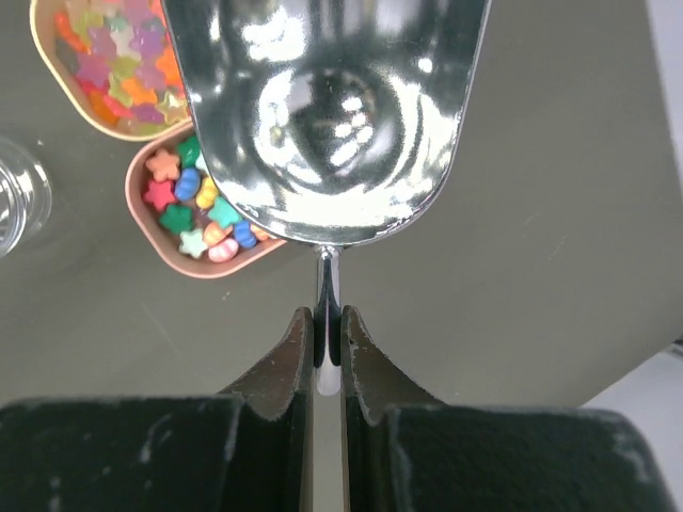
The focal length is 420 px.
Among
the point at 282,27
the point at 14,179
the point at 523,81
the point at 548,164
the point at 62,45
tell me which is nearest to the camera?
the point at 282,27

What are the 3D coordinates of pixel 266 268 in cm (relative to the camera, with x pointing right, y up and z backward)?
(-6.3, -0.7, -35.1)

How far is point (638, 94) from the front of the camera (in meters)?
0.403

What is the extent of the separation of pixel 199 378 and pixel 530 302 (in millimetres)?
335

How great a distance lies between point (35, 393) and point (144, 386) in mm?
80

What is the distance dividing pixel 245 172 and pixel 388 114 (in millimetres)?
36

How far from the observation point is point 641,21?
38.4cm

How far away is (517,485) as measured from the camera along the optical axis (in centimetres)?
3.0

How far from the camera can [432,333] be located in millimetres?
412

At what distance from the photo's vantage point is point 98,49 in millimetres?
266

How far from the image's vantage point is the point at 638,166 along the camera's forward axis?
16.77 inches

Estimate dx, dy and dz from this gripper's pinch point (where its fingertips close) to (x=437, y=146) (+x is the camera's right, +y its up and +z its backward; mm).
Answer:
(26, 47, 50)

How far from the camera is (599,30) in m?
0.375

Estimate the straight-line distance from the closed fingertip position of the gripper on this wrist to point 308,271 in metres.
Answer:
0.214

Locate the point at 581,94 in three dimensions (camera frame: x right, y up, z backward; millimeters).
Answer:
(224, 155, -387)

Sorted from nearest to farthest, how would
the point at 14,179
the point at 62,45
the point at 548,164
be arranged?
the point at 62,45 < the point at 14,179 < the point at 548,164

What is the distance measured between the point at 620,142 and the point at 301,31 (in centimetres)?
43.8

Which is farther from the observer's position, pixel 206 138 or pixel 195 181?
pixel 195 181

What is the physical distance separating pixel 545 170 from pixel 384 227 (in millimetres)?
352

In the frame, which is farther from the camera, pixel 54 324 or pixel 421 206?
pixel 54 324

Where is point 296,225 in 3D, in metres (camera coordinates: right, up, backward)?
(-0.012, 0.009, -0.108)

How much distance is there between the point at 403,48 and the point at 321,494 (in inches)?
3.79

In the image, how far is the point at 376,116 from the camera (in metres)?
0.095

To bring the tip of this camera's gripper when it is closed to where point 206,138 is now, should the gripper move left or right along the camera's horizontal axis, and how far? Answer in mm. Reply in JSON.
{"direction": "left", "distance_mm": 28}

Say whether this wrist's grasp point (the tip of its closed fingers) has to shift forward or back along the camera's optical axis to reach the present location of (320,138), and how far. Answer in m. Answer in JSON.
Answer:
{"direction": "back", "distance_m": 0.052}

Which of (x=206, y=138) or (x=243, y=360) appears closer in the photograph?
(x=206, y=138)

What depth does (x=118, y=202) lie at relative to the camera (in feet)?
1.013
